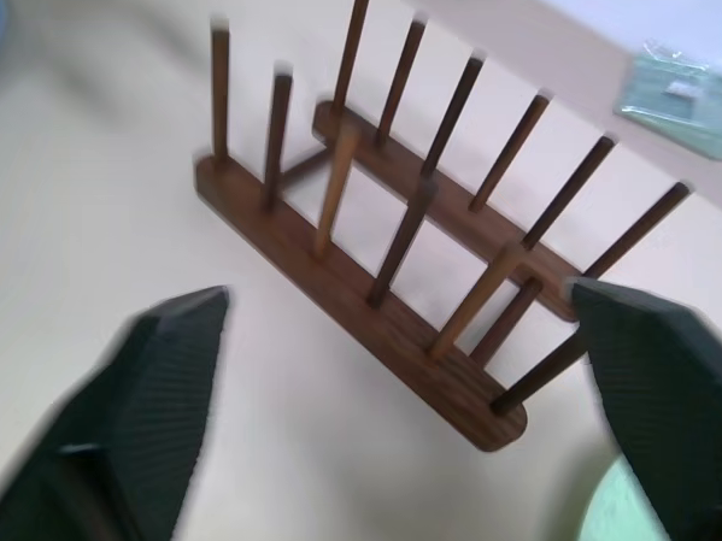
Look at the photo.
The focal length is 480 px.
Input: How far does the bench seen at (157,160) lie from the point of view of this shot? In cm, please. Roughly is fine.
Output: 27cm or so.
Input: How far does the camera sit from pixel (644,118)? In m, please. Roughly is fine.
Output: 0.44m.
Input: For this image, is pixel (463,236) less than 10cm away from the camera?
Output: No.
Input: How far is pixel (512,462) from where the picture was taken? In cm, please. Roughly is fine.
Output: Close to 21cm.
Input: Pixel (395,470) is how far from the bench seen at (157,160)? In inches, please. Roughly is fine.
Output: Just about 8in.
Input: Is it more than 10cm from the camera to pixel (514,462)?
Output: Yes.
